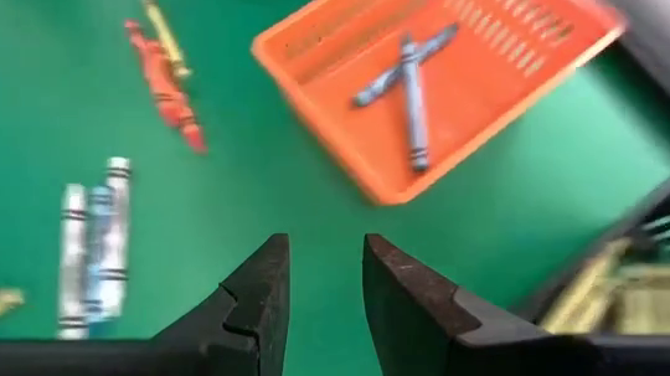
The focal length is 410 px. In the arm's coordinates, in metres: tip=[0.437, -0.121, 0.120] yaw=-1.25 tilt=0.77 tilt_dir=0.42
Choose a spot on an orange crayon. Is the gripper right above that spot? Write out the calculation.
Orange crayon: pixel (165, 73)
Spot straight below the gripper: (336, 308)
Offset right in the image ≈ -0.106 m
Offset up in the image ≈ 0.146 m
Image right, in the arm's axes = (cos(yaw), sin(yaw)) = (cos(-1.25), sin(-1.25)) = (0.315, -0.949)
Image up, in the arm's axes = (-sin(yaw), cos(yaw)) = (0.949, 0.315)
Move = offset right · image right + offset up · image up = -0.106 · (0.315, -0.949) + 0.146 · (0.949, 0.315) = (0.105, 0.147) m
New position = tip + move = (0.437, -0.121) + (0.105, 0.147) = (0.542, 0.026) m
Distance to move = √(0.105² + 0.147²) = 0.181 m
Lined up (within 0.02 m)? 0.181 ≥ 0.02, so no
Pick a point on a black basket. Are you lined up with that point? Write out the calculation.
Black basket: pixel (566, 277)
Spot straight below the gripper: (336, 308)
Offset right in the image ≈ 0.096 m
Offset up in the image ≈ 0.006 m
Image right, in the arm's axes = (cos(yaw), sin(yaw)) = (cos(-1.25), sin(-1.25)) = (0.315, -0.949)
Image up, in the arm's axes = (-sin(yaw), cos(yaw)) = (0.949, 0.315)
Move = offset right · image right + offset up · image up = 0.096 · (0.315, -0.949) + 0.006 · (0.949, 0.315) = (0.036, -0.089) m
New position = tip + move = (0.437, -0.121) + (0.036, -0.089) = (0.473, -0.210) m
Distance to move = √(0.036² + (-0.089)²) = 0.096 m
Lined up (within 0.02 m)? 0.096 ≥ 0.02, so no
